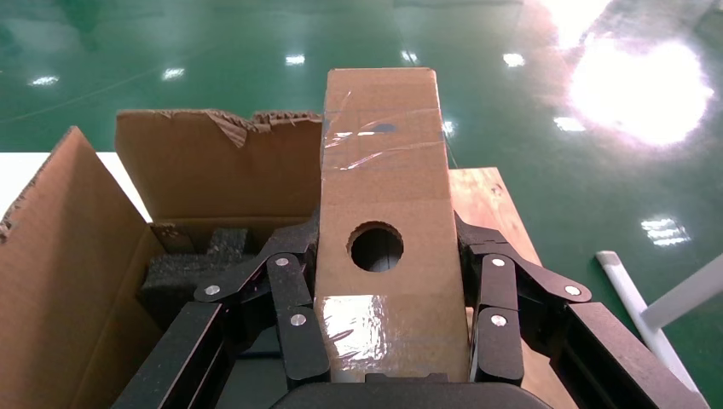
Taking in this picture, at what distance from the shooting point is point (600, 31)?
2.29 metres

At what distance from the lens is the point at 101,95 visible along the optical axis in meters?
1.69

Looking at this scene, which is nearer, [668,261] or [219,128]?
[219,128]

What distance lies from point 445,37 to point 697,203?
4.834ft

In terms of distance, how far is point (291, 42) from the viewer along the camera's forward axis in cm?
204.3

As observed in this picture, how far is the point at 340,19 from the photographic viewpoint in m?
2.21

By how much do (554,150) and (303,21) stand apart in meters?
1.56

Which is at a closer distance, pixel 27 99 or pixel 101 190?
pixel 101 190

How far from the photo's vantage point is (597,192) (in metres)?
1.53

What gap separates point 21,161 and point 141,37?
5.995 ft

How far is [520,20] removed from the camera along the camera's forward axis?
231.3cm

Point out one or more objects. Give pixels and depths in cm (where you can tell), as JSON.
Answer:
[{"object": "dark foam", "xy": [192, 265], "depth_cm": 39.9}, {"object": "box", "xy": [383, 231]}]

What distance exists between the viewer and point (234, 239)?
16.84 inches

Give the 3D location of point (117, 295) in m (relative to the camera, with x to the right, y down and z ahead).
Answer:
(-0.244, 0.086, 0.364)

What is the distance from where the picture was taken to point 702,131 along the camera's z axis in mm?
1815

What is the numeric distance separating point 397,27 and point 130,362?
2.22 metres

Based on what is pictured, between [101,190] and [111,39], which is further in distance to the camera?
[111,39]

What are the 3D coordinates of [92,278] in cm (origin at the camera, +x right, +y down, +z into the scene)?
(-24.3, 6.2, 33.0)
